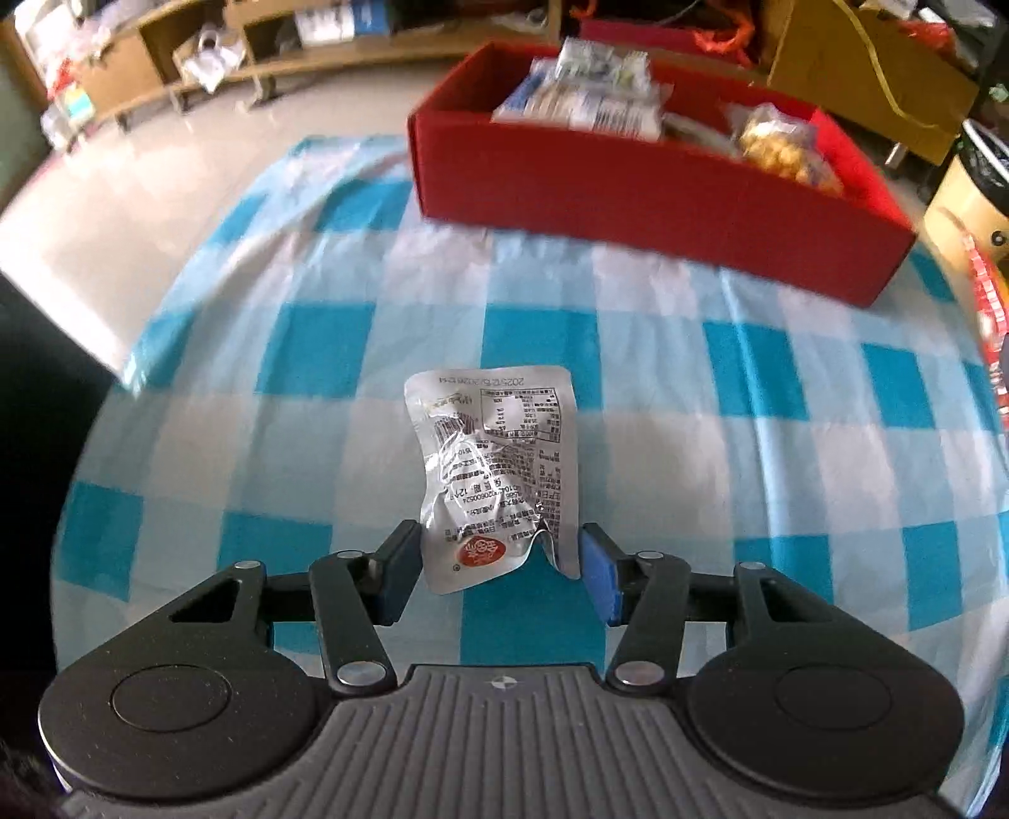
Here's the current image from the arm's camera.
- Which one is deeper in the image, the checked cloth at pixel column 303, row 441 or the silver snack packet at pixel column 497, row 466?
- The checked cloth
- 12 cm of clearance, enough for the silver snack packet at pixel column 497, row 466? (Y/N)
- Y
